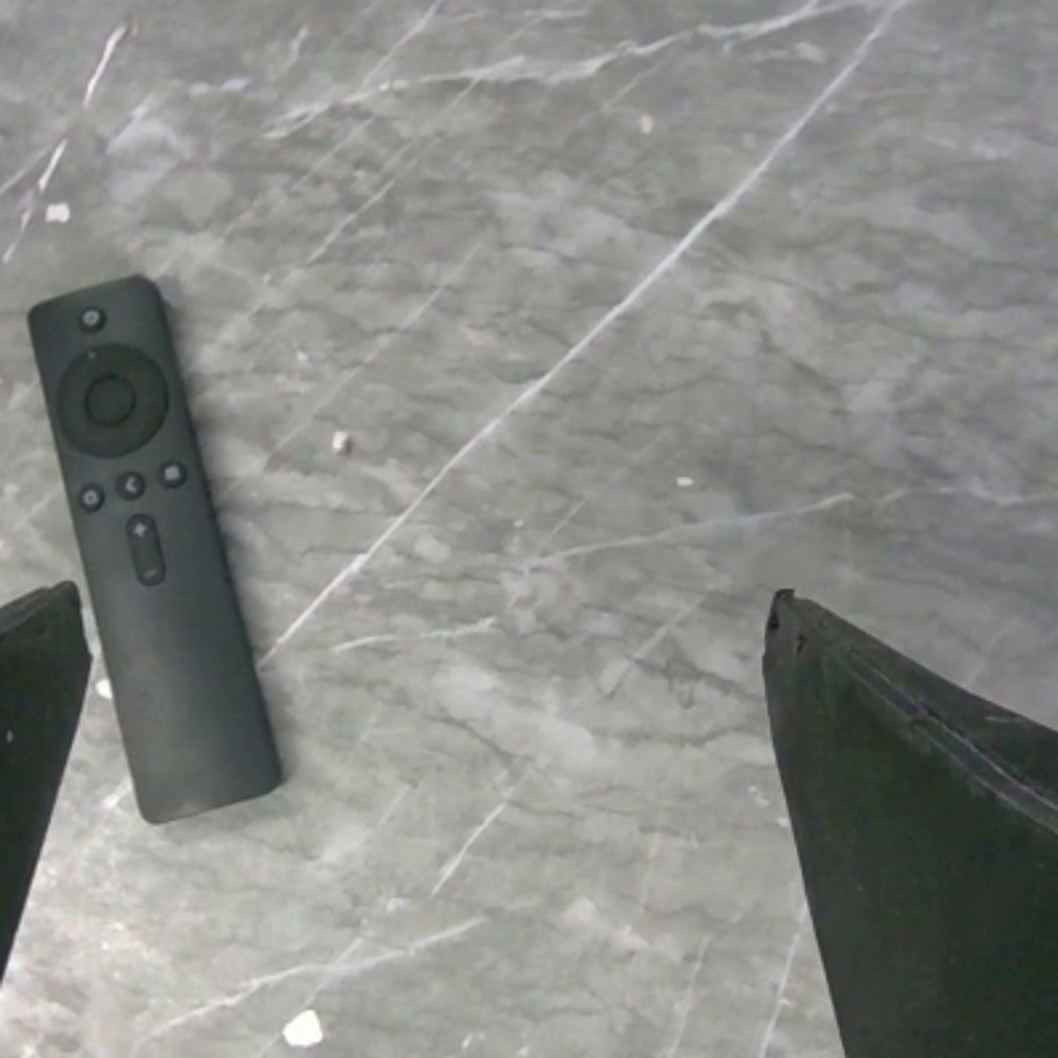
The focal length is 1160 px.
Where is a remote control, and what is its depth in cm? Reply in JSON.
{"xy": [163, 598], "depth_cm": 31.7}
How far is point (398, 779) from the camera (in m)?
0.319
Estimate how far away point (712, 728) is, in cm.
31.8
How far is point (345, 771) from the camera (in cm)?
32.0
